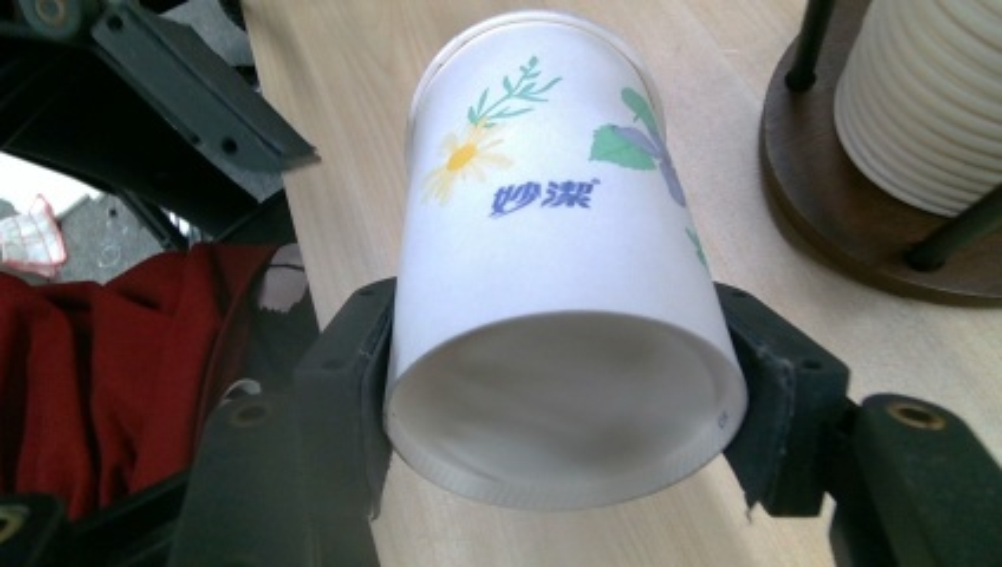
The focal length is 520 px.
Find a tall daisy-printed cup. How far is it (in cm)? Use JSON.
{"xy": [565, 390], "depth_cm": 6.5}
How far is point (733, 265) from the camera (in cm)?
16.5
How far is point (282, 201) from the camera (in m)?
0.449
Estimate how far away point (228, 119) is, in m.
0.095
